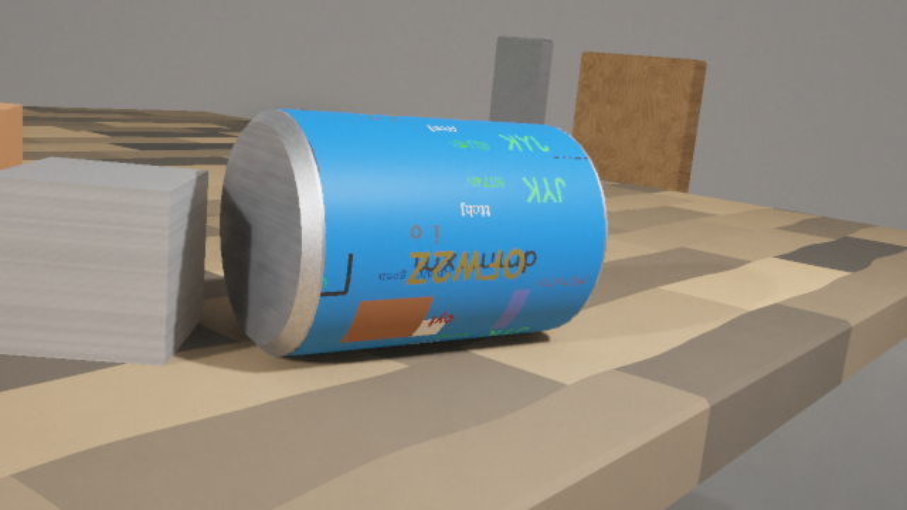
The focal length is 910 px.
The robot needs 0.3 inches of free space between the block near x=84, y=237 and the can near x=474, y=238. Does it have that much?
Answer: no
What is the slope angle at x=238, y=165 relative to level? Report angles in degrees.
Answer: 90°
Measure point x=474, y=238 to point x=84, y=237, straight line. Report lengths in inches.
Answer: 4.3 inches
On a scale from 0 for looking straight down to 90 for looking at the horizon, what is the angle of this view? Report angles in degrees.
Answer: 78°
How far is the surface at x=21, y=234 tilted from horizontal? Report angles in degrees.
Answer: 90°
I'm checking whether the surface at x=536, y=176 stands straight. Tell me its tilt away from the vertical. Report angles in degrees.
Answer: 37°
